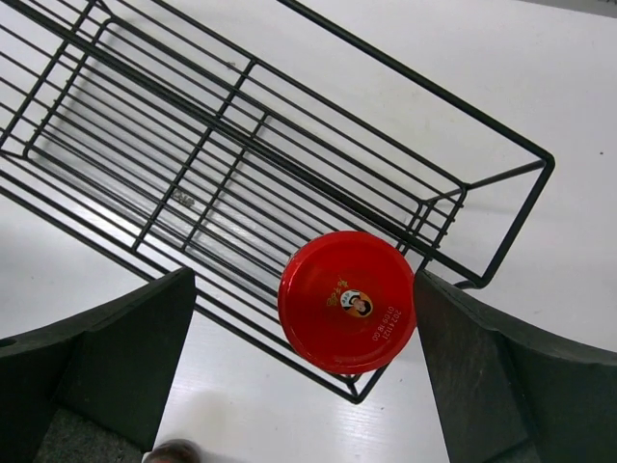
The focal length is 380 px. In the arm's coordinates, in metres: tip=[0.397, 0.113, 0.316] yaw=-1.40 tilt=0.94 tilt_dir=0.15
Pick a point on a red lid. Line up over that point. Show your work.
Red lid: at (345, 289)
Spot straight below the gripper: (303, 274)
Error right in the image ~ 0.019 m
Error up in the image ~ -0.007 m
Image right, in the arm's axes = (cos(yaw), sin(yaw)) = (cos(-1.40), sin(-1.40)) = (0.170, -0.985)
Image up, in the arm's axes = (-sin(yaw), cos(yaw)) = (0.985, 0.170)
Move = error right * image right + error up * image up = 0.019 * (0.170, -0.985) + (-0.007) * (0.985, 0.170) = (-0.004, -0.020) m
Goal = tip + move = (0.397, 0.113) + (-0.004, -0.020) = (0.393, 0.093) m
Length of the move = sqrt((-0.004)**2 + (-0.020)**2) = 0.02040 m
Lined up to begin with (within 0.02 m)? 0.02040 >= 0.02, so no
